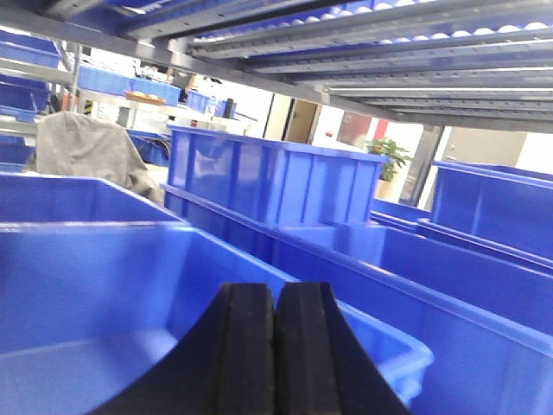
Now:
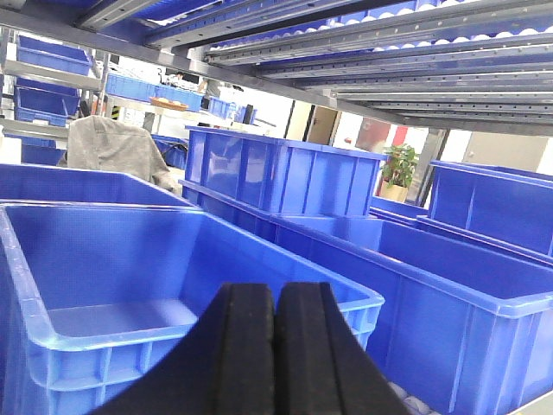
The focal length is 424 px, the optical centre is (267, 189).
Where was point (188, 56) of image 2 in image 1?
[170, 48]
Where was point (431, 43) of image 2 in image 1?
[450, 35]
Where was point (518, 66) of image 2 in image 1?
[541, 61]
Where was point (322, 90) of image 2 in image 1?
[314, 85]
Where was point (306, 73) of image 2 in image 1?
[301, 68]
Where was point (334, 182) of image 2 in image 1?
[334, 188]
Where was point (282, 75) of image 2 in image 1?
[274, 70]
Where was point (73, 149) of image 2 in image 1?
[42, 147]
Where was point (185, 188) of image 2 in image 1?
[168, 193]
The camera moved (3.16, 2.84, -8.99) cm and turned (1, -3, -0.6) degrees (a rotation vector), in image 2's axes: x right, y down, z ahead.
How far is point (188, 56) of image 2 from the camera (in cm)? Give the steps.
Same point in image 1: (170, 48)
Lens distortion: small
With the camera's turn undone = (170, 48) rotated by (-1, 3, 0.6) degrees = (195, 57)
Parallax in x = 195 - 188 = 7 px, too small to triangulate
Depth by eye ~ 107.9 cm
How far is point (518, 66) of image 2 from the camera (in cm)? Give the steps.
Same point in image 1: (541, 61)
Lens distortion: small
With the camera's turn undone = (541, 61) rotated by (-1, 3, 0.6) degrees = (573, 68)
Parallax in x = 573 - 518 = 55 px
Pixels from centre = 573 - 267 = 306 px
Depth = (focal length * move right - pixels from centre * move ahead) / parallax = (424 * 3.16 - 306 * (-8.99)) / 55 = (1339.84 - (-2750.94)) / 55 = 4090.78 / 55 = 74.4 cm
